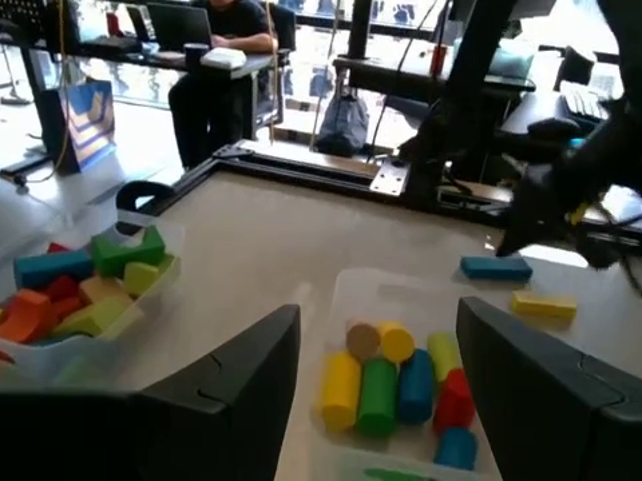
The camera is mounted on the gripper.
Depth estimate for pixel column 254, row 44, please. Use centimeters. ~225.9 centimeters
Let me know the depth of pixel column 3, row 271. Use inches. ~15.7 inches
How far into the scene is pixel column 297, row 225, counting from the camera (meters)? ~0.645 meters
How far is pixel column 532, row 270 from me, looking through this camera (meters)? ~0.597 meters
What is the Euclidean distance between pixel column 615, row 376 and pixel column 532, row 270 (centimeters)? ~58.8 centimeters
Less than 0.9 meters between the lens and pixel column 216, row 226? yes
